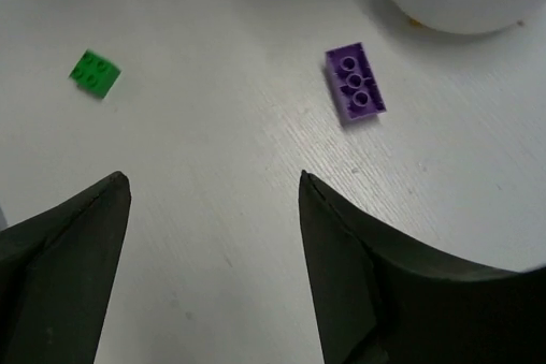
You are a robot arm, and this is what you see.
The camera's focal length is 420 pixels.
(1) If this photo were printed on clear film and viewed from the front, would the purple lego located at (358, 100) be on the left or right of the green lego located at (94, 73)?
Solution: Right.
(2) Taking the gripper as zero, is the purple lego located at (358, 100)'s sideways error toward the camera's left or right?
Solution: Right.
